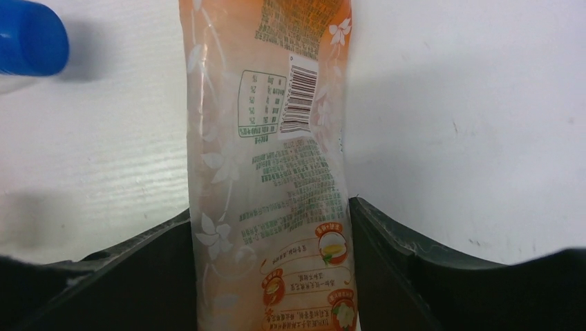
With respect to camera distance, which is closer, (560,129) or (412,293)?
(412,293)

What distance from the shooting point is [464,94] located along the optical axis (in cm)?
15.2

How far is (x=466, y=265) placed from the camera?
0.063 metres

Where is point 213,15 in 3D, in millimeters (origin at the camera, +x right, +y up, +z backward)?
(-23, 45, -89)

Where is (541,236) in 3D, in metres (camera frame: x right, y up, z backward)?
(0.132, -0.038, -0.156)

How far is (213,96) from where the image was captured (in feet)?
0.296

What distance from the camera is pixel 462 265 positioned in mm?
65

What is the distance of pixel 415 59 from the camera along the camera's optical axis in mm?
151

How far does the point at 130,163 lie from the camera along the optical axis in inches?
5.91

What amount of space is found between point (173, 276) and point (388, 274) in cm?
6.2

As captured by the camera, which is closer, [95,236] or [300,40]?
[300,40]

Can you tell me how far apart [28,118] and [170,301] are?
0.132m

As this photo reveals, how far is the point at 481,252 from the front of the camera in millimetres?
156

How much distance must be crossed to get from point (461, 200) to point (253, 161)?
0.117 m

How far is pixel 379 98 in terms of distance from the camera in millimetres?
151

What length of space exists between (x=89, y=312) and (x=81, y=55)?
0.460ft

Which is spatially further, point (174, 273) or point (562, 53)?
point (562, 53)
